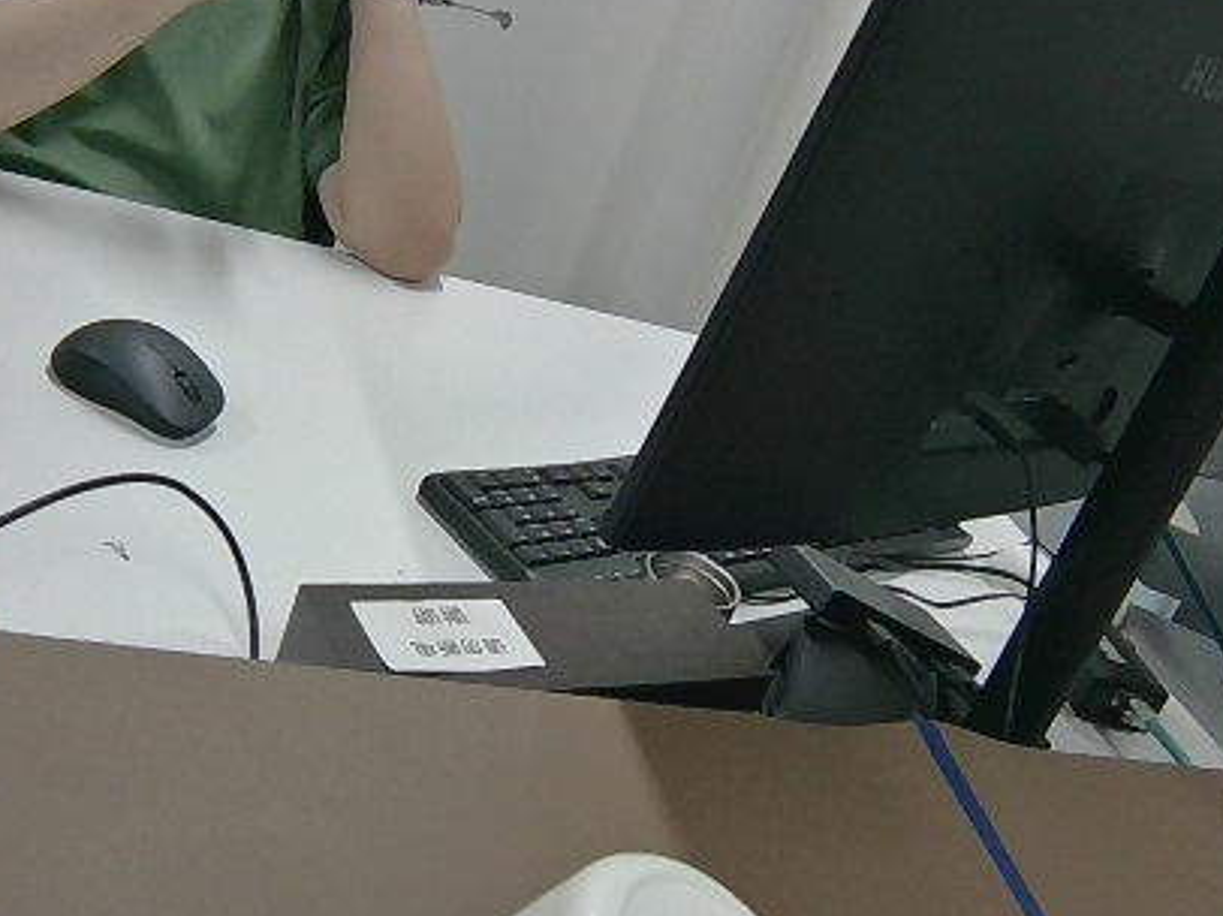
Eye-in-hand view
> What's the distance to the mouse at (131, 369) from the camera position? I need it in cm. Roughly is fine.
around 82 centimetres
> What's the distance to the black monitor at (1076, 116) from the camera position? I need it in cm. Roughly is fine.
around 60 centimetres
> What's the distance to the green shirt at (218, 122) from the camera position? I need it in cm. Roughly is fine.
around 116 centimetres
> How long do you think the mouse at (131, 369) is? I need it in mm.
around 102 millimetres
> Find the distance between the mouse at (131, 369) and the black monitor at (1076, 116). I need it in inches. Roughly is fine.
around 21 inches
